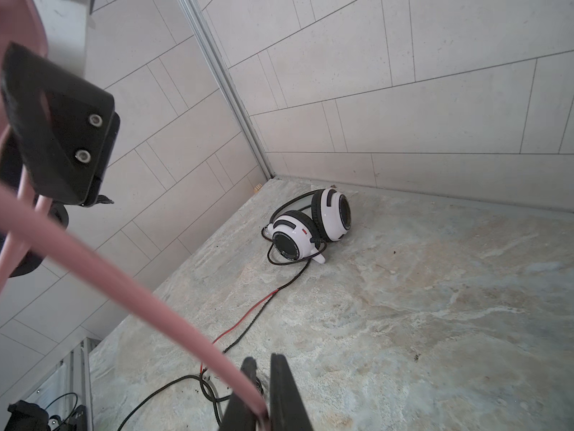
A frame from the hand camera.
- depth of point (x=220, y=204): 804 millimeters
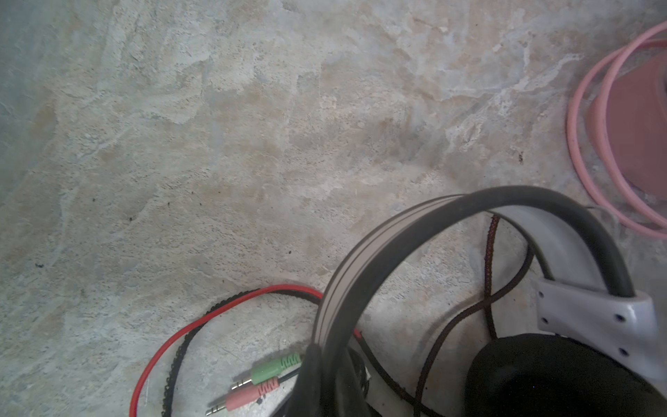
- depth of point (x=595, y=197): 207 millimeters
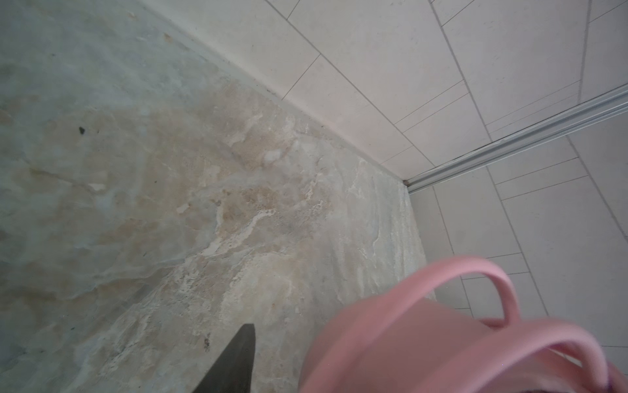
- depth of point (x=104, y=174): 156 millimeters
